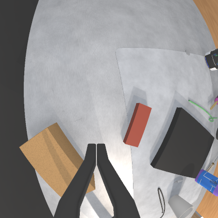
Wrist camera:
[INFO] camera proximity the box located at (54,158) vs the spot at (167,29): The box located at (54,158).
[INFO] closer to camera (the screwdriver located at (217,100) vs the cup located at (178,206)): The cup.
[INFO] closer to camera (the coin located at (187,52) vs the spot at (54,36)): The spot at (54,36).
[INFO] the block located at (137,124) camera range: 24.1 centimeters.
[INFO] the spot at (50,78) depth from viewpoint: 22.3 centimeters.
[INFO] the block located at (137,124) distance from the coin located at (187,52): 30.5 centimeters.
